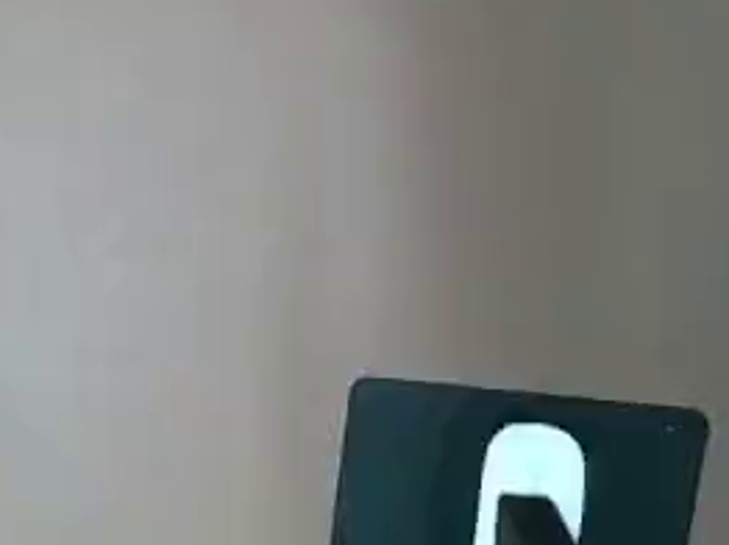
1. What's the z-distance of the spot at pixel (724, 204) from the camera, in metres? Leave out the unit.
0.622
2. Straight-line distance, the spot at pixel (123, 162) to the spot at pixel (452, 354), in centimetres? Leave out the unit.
21.5
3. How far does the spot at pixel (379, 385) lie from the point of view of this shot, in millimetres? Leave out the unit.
633
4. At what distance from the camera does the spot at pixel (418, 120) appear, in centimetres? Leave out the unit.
59.5
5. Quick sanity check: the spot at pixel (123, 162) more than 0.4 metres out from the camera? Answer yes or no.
Yes
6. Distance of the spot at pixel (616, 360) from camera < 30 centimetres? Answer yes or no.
No
